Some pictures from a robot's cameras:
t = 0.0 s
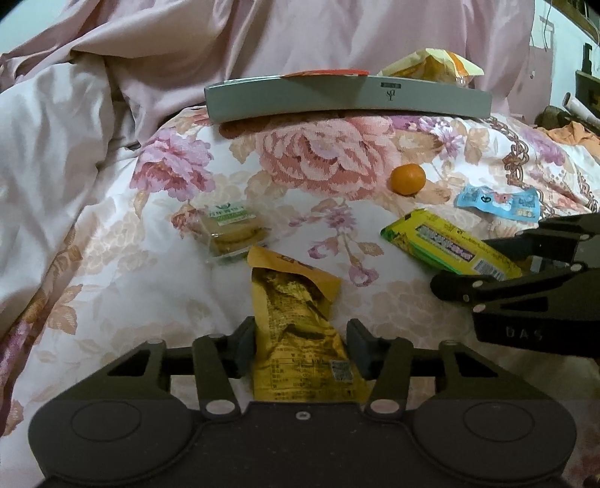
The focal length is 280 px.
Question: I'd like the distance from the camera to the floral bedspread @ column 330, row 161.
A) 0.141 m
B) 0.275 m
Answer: B

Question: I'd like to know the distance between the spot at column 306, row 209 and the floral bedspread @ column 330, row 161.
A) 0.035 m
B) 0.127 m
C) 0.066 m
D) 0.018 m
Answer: C

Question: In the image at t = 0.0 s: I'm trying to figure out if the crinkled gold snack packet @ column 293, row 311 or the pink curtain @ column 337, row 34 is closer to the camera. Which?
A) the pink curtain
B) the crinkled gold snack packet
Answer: B

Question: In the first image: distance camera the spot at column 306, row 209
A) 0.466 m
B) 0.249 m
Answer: B

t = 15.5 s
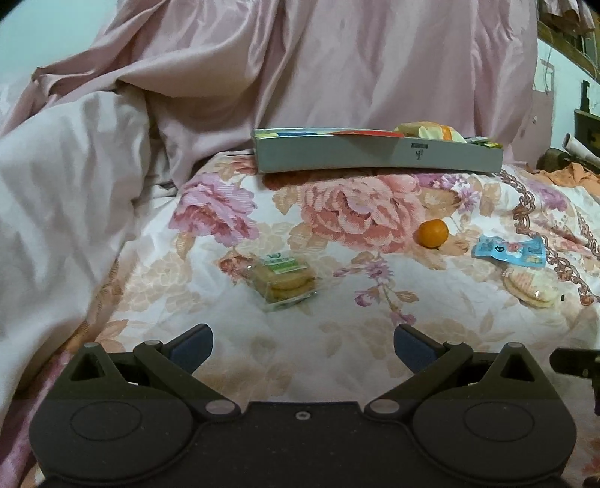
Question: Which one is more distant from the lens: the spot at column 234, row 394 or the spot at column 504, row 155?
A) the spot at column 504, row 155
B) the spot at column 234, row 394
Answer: A

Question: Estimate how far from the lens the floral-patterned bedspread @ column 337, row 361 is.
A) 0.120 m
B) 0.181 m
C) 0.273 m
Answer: B

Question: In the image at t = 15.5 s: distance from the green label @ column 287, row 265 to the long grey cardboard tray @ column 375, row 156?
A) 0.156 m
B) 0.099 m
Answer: A

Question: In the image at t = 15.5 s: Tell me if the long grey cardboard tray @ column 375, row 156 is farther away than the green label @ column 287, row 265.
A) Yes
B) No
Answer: A

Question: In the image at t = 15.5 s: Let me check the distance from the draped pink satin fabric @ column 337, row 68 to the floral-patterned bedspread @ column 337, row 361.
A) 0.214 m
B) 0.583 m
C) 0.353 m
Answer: B

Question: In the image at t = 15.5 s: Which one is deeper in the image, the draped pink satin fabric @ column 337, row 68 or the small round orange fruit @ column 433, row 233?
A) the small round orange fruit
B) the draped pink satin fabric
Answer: B

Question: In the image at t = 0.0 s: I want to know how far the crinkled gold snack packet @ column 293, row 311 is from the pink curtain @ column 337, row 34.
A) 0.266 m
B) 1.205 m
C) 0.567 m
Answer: C

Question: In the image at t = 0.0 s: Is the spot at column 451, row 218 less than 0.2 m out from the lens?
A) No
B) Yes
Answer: A

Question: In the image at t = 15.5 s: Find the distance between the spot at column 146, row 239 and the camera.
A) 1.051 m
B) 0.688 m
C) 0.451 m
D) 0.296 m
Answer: D

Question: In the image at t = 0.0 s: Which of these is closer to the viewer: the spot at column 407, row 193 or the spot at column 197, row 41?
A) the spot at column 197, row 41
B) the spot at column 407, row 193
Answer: B

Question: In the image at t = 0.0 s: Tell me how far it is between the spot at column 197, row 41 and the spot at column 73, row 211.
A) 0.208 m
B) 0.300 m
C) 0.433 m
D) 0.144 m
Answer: B

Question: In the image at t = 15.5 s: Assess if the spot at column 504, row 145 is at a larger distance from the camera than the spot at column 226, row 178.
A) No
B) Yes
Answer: B

